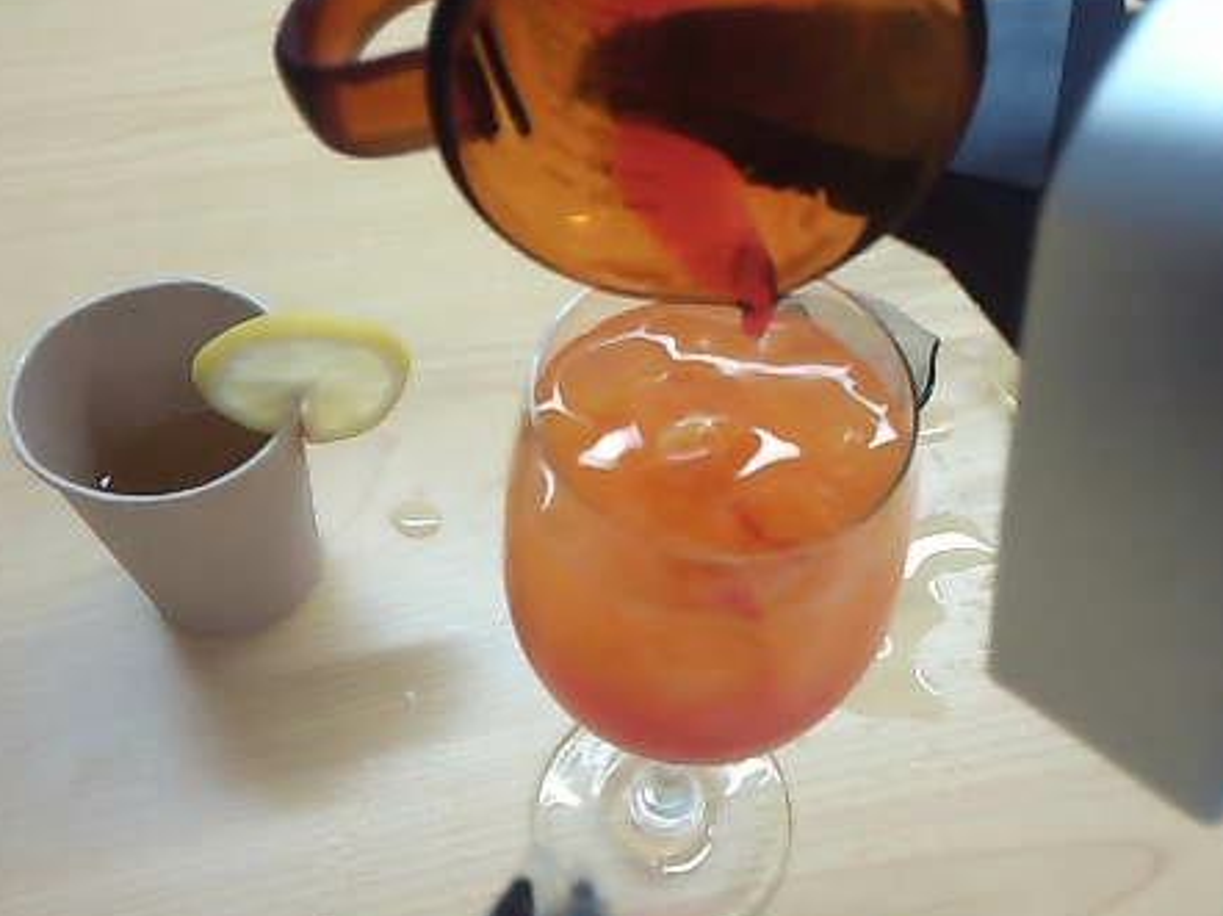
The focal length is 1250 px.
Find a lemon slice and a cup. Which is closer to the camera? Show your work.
Lemon slice: at (305, 363), depth: about 32.3 cm
Cup: at (701, 23), depth: about 14.4 cm
Compare the depths: 14.4 < 32.3
Closer to the camera: cup
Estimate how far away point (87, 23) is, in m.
0.571
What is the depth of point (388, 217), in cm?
50.7
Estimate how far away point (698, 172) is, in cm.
15.5
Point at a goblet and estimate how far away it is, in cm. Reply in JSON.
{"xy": [701, 510], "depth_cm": 20.1}
